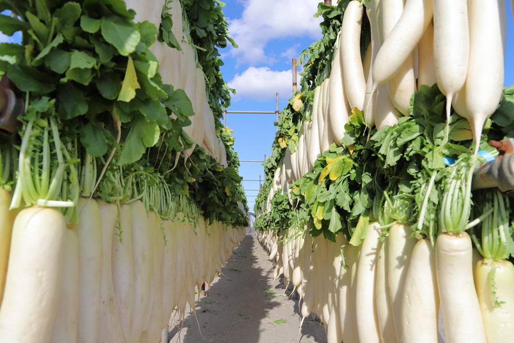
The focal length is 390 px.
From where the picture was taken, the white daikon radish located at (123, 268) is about 123.7 cm away.
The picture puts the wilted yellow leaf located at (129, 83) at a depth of 99.2 cm.
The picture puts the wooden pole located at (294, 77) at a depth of 448.8 cm.
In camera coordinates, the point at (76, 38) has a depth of 97.7 cm.
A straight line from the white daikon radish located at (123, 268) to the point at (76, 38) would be 69.1 cm long.
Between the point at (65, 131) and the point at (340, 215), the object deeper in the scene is the point at (340, 215).
